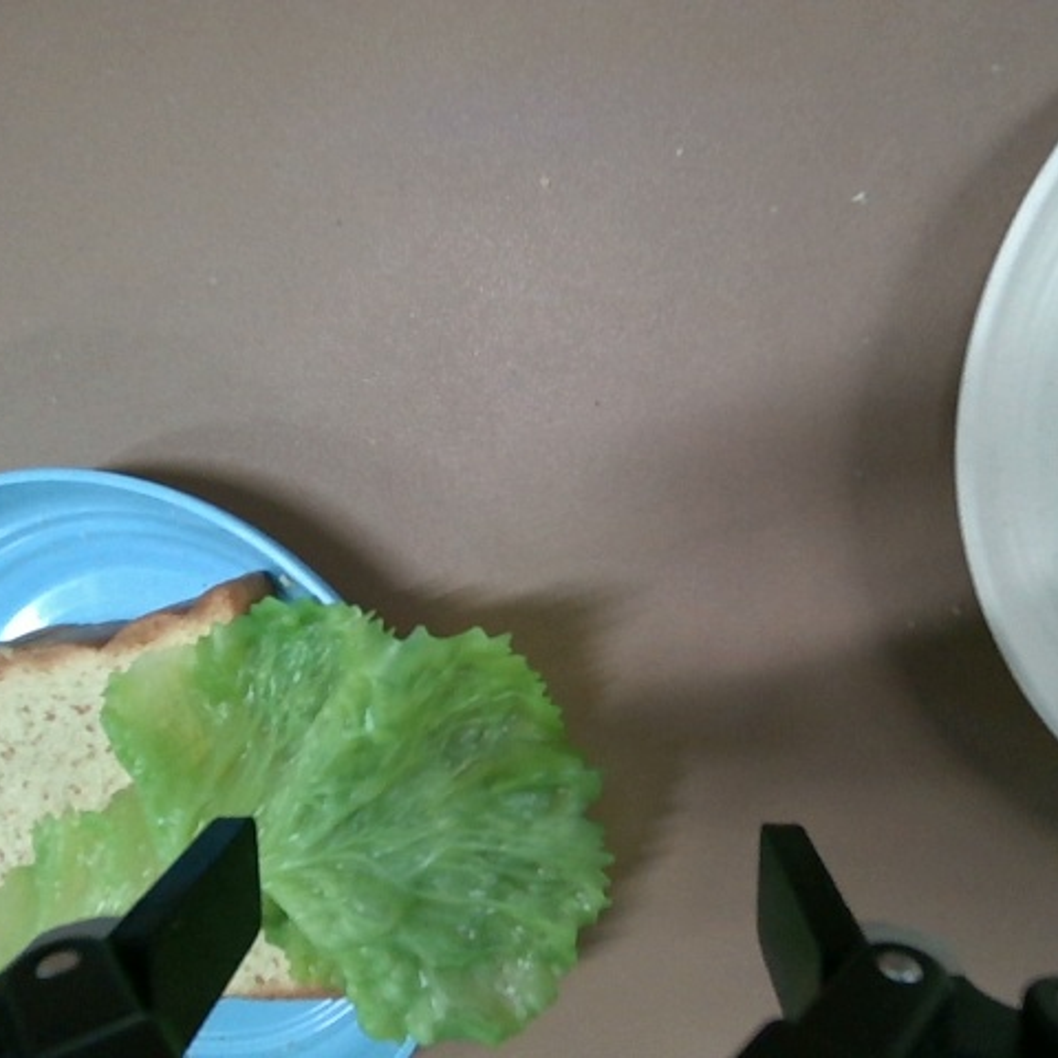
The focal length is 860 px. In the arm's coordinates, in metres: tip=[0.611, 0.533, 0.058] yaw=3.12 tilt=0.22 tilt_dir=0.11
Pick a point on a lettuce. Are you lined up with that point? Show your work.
Lettuce: at (408, 776)
Going straight down, the gripper lands at: (559, 767)
Offset right in the picture ≈ -0.031 m
Offset up in the picture ≈ 0.001 m
Picture right, in the arm's axes = (cos(yaw), sin(yaw)) = (cos(3.12), sin(3.12)) = (-1.000, 0.022)
Picture up, in the arm's axes = (-sin(yaw), cos(yaw)) = (-0.022, -1.000)
Move = offset right · picture right + offset up · picture up = -0.031 · (-1.000, 0.022) + 0.001 · (-0.022, -1.000) = (0.031, -0.002) m
Target = tip + move = (0.611, 0.533) + (0.031, -0.002) = (0.642, 0.531) m
Distance to move = √(0.031² + (-0.002)²) = 0.031 m
Lined up (within 0.02 m)? 0.031 ≥ 0.02, so no
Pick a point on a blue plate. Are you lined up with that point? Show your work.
Blue plate: at (7, 556)
Going straight down, the gripper lands at: (559, 767)
Offset right in the picture ≈ -0.158 m
Offset up in the picture ≈ 0.045 m
Picture right, in the arm's axes = (cos(yaw), sin(yaw)) = (cos(3.12), sin(3.12)) = (-1.000, 0.022)
Picture up, in the arm's axes = (-sin(yaw), cos(yaw)) = (-0.022, -1.000)
Move = offset right · picture right + offset up · picture up = -0.158 · (-1.000, 0.022) + 0.045 · (-0.022, -1.000) = (0.157, -0.048) m
Target = tip + move = (0.611, 0.533) + (0.157, -0.048) = (0.768, 0.485) m
Distance to move = √(0.157² + (-0.048)²) = 0.164 m
Lined up (within 0.02 m)? 0.164 ≥ 0.02, so no
